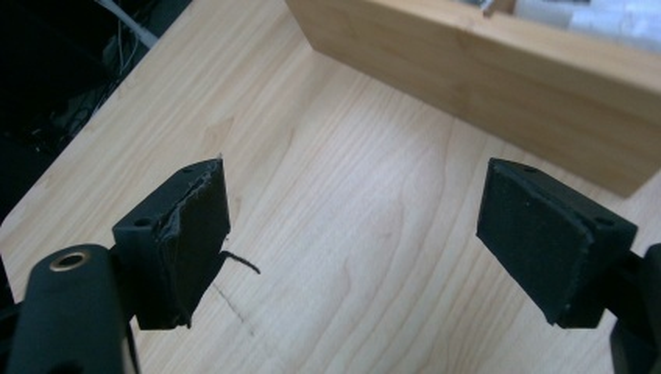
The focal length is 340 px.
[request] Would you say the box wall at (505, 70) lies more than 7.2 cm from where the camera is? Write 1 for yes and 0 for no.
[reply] 1
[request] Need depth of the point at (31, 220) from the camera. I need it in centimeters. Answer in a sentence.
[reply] The depth is 34.0 cm.
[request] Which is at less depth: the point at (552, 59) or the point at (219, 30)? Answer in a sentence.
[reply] The point at (552, 59) sits closer.
